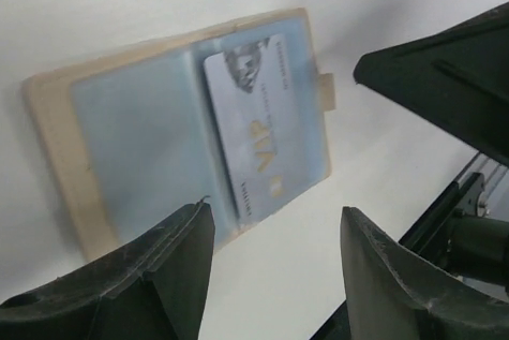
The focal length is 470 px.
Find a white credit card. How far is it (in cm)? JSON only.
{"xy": [246, 72], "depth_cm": 23.3}
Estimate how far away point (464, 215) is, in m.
0.467
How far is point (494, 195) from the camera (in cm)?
58.6
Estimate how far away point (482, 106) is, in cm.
20.1
